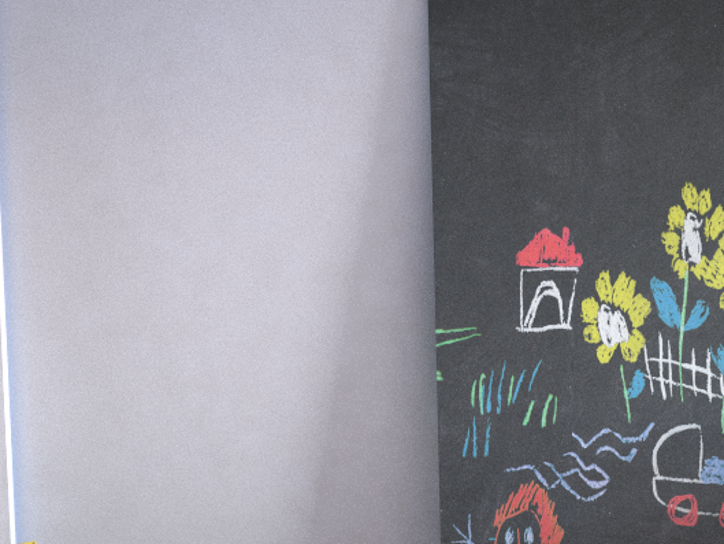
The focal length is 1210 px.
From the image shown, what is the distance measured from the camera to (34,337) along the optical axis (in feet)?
12.0

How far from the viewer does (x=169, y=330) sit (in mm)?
3658

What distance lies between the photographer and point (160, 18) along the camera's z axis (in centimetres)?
365

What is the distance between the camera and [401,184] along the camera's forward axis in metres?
3.67

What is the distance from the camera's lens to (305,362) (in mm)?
3672

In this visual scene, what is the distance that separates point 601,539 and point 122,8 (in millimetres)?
2101

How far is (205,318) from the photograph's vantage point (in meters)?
3.66

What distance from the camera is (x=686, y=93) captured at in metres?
3.62

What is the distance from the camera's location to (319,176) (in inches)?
144

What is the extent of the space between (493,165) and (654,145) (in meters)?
0.48

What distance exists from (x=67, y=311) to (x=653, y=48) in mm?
1907

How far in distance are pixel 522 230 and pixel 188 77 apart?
3.57 feet

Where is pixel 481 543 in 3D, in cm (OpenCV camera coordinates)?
(35, 79, 349)

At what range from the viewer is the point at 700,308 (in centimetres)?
357

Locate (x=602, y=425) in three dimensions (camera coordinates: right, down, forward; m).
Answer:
(0.70, 0.45, 3.53)

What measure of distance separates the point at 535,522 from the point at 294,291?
0.99m

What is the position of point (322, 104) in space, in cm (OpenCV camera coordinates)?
(-12, -50, 366)

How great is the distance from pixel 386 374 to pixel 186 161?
879 millimetres
